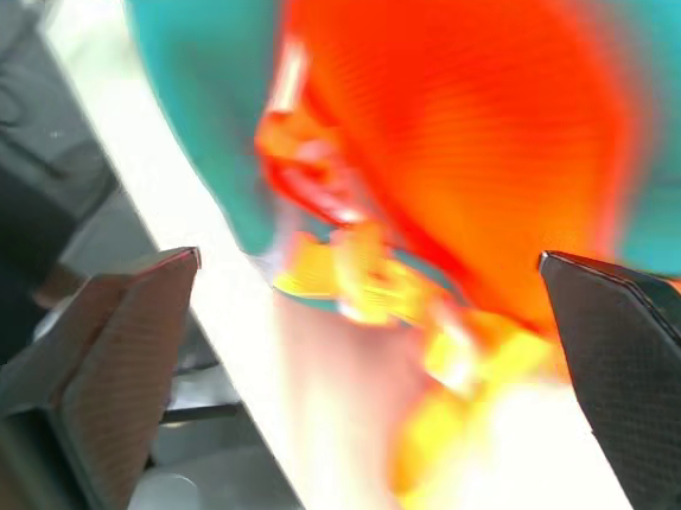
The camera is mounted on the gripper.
The depth of the spot at pixel 138,300 is 7 centimeters.
The camera is separated from the spot at pixel 643,330 by 7 centimeters.
The scene depth at the spot at pixel 640,406 is 7 centimeters.
Comparing how far the spot at pixel 120,416 and the spot at pixel 564,285 are from the camera, the nearer is the spot at pixel 120,416.
The distance from the camera to the spot at pixel 641,319 is 7 centimeters.
The estimated distance from the spot at pixel 120,416 to the spot at pixel 643,330 is 8 centimeters.
The camera sees the spot at pixel 71,327 at a depth of 6 centimeters.
